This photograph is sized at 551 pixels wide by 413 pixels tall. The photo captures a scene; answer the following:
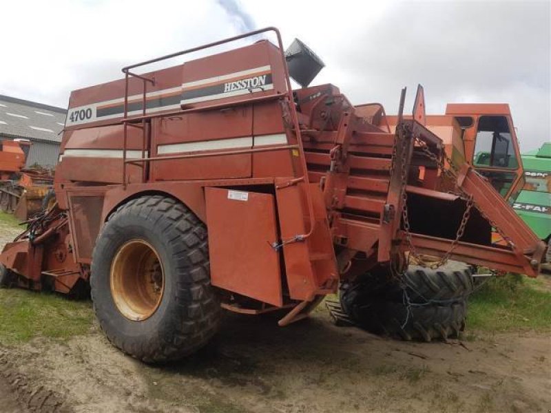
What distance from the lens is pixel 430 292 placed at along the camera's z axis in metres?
4.82

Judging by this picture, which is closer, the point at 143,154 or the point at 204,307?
the point at 204,307

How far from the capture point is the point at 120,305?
3.77 m

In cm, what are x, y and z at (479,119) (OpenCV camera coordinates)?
(320, -137, 724)

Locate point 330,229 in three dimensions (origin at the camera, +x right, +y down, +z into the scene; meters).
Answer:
(0.40, 0.16, 3.29)

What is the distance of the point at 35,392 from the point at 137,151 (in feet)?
7.08

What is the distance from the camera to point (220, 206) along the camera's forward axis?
11.0 feet

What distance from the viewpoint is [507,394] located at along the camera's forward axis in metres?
3.55

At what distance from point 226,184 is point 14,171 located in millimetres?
17110

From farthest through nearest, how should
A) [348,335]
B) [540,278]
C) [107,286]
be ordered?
[540,278], [348,335], [107,286]

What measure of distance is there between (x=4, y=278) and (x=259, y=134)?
12.6 ft

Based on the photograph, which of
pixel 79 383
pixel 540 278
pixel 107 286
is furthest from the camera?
pixel 540 278

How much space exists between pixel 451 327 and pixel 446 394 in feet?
5.80

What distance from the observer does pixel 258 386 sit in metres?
3.31

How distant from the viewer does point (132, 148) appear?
4.30 meters

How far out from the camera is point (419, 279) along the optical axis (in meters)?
4.79

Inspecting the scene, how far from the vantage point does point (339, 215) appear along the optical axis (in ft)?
11.1

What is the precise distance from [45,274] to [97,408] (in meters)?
2.94

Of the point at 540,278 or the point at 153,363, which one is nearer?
the point at 153,363

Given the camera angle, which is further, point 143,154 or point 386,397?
point 143,154

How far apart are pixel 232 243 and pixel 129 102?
81.5 inches

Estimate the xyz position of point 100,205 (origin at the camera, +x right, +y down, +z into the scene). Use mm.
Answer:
(-1692, -10, 4469)

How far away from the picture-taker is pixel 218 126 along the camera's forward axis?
365 cm
